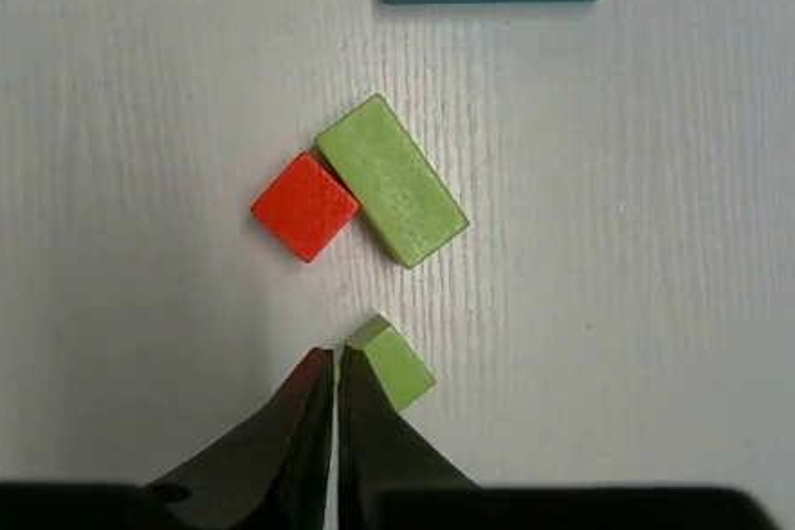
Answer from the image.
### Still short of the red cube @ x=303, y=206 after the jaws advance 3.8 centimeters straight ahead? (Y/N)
Y

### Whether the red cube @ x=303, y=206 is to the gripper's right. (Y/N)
N

